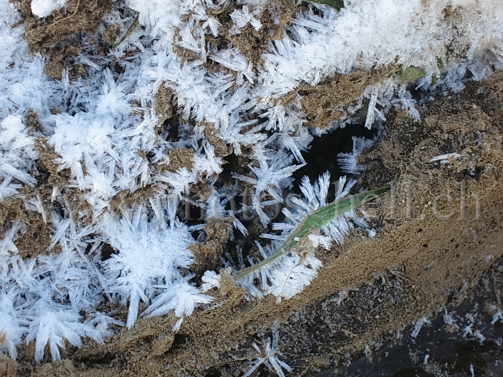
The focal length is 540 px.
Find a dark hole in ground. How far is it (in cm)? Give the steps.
Pixel: (329, 154)
Edges: (291, 190), (362, 124)
Apparent span = √((362 − 291)² + (190 − 124)²) = 97 px
Actual span ≈ 4.0 cm
Distance from the camera = focal length × actual span ÷ apparent span = 540 × 4.0 ÷ 97 = 22.3 cm
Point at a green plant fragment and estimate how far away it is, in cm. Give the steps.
Pixel: (316, 223)
Edges: (236, 276), (387, 185)
Apparent span = √((387 − 236)² + (276 − 185)²) = 176 px
Actual span ≈ 6.6 cm
Distance from the camera = focal length × actual span ÷ apparent span = 540 × 6.6 ÷ 176 = 20.2 cm
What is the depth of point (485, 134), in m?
0.20
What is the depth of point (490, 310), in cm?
21.6
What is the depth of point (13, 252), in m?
0.20
